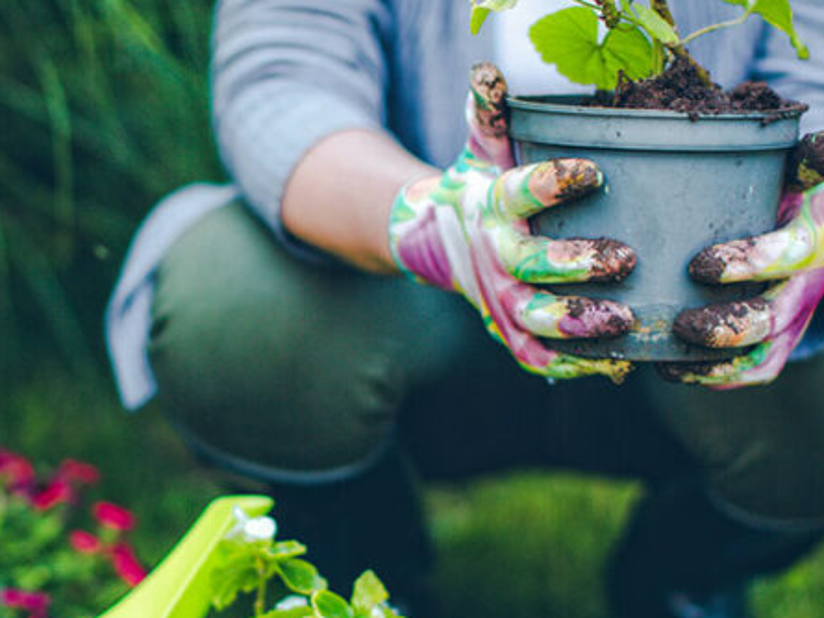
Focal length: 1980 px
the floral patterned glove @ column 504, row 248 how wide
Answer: It's about 9.2 cm across.
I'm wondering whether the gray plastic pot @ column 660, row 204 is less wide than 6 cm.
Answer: No.
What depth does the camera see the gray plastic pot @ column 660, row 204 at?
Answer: The depth is 89.1 cm.
